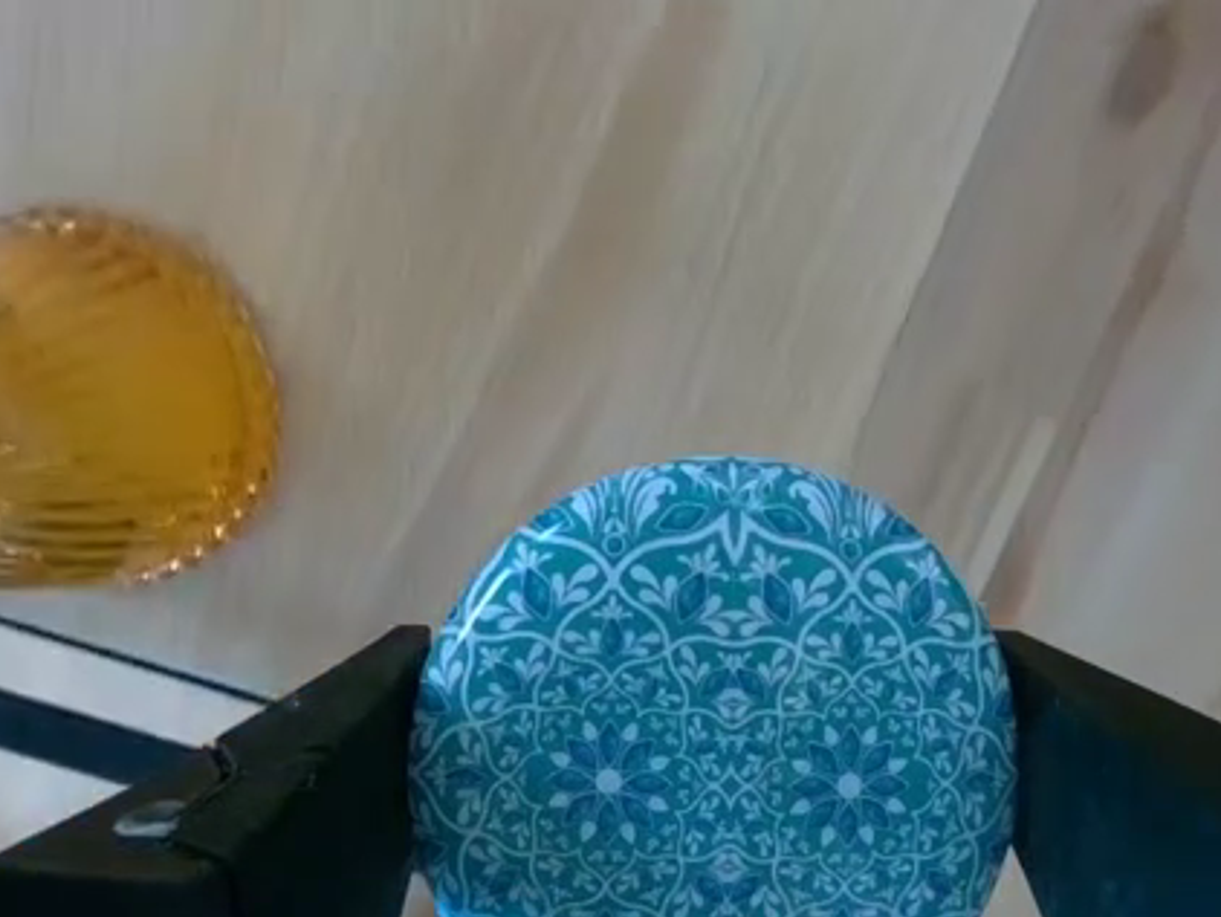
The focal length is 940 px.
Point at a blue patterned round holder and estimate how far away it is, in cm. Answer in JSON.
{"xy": [713, 721], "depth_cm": 8.7}
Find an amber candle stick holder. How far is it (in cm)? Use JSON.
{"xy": [13, 435], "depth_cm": 13.5}
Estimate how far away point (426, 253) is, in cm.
16.7
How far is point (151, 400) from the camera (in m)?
0.155
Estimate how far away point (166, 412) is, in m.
0.157
